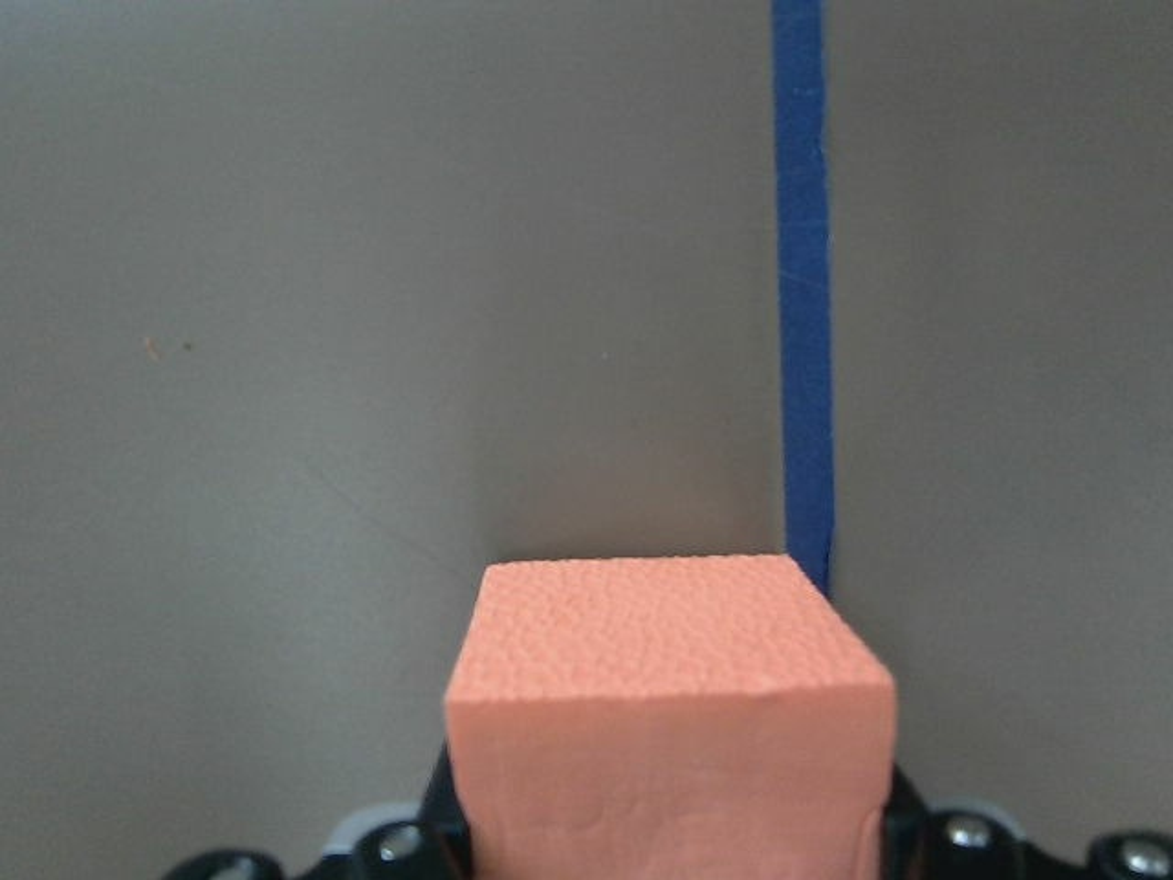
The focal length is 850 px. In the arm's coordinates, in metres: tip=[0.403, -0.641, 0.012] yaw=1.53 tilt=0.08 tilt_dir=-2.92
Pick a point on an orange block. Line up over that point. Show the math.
Orange block: at (662, 704)
Spot straight below the gripper: (653, 746)
Error right in the picture: about 0.000 m
Error up in the picture: about 0.024 m
Picture right, in the arm's axes = (cos(yaw), sin(yaw)) = (cos(1.53), sin(1.53)) = (0.041, 0.999)
Picture up, in the arm's axes = (-sin(yaw), cos(yaw)) = (-0.999, 0.041)
Move = error right * picture right + error up * picture up = 0.000 * (0.041, 0.999) + 0.024 * (-0.999, 0.041) = (-0.024, 0.001) m
Target = tip + move = (0.403, -0.641) + (-0.024, 0.001) = (0.379, -0.640) m
Distance to move = sqrt((-0.024)^2 + 0.001^2) = 0.024 m
Lined up before moving (within 0.02 m)? 0.024 >= 0.02, so no
